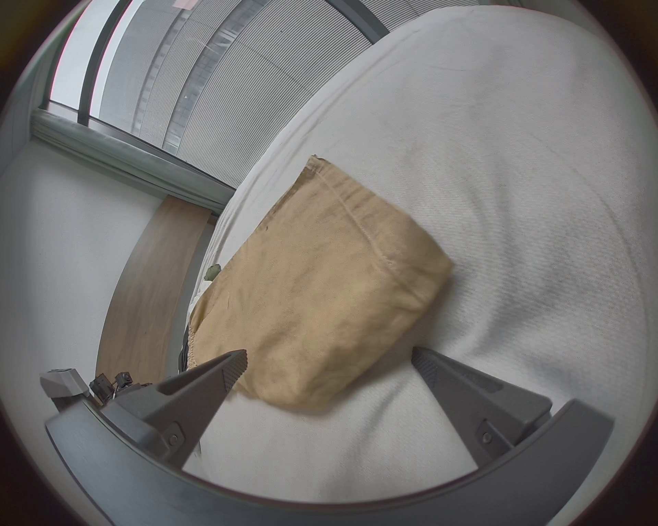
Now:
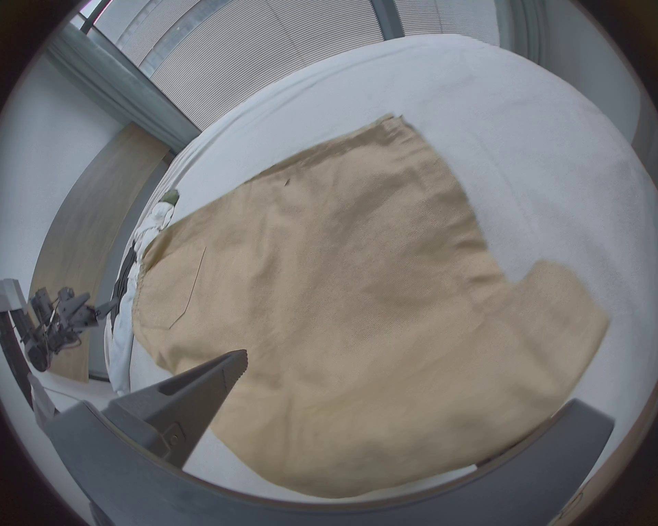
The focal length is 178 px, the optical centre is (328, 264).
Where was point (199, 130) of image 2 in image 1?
[233, 191]
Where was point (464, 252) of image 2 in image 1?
moved
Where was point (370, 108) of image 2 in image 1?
[392, 143]
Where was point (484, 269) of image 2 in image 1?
moved
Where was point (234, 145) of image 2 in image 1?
[256, 216]
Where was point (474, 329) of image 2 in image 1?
moved
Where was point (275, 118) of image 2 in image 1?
[286, 178]
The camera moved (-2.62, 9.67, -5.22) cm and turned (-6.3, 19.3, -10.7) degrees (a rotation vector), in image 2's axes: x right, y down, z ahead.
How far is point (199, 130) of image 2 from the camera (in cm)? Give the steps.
In image 1: (233, 191)
Lens distortion: too large to triangulate
Estimated depth ≈ 86.8 cm
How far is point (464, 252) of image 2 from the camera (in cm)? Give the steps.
In image 1: it moved, so can't triangulate
Estimated depth ≈ 8.3 cm
